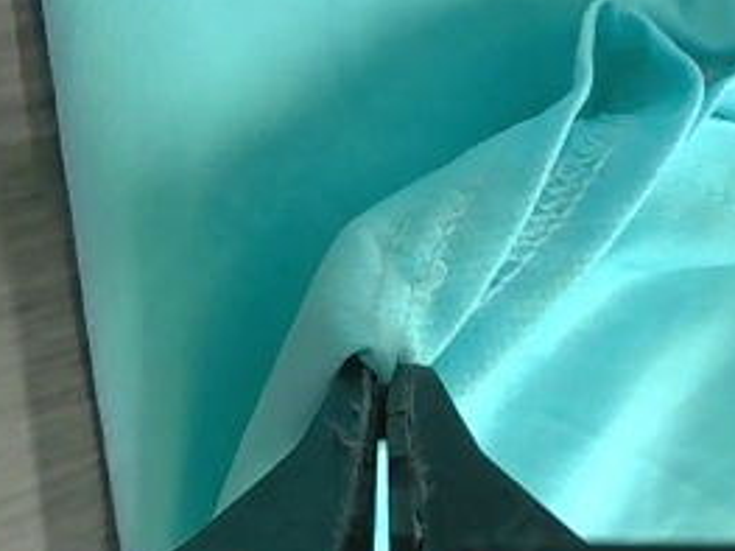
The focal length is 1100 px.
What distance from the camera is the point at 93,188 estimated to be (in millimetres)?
166

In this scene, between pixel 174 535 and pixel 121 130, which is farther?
pixel 174 535

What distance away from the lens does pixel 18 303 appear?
16.7 centimetres

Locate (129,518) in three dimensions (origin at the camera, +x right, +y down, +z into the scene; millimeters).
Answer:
(-40, 41, 189)

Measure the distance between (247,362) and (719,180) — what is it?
0.095 m

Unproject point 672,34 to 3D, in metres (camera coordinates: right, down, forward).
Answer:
(0.062, -0.049, 0.220)

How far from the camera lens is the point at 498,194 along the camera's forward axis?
174 millimetres

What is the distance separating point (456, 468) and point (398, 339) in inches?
2.12

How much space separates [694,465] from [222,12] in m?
0.143

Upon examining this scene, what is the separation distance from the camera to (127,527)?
0.190 metres

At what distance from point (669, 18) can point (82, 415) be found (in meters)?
0.138

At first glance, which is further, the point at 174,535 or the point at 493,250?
the point at 174,535

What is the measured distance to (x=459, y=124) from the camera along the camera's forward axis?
199 mm

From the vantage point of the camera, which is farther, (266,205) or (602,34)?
(602,34)

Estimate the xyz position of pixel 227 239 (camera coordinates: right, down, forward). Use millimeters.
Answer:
(-23, -6, 180)

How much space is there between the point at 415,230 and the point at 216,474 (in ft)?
0.199

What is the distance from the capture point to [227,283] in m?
0.182

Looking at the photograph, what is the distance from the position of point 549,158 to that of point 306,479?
9.8 cm

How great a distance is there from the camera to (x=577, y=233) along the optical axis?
0.624 ft

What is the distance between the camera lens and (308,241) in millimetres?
187

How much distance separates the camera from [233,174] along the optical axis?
0.177m
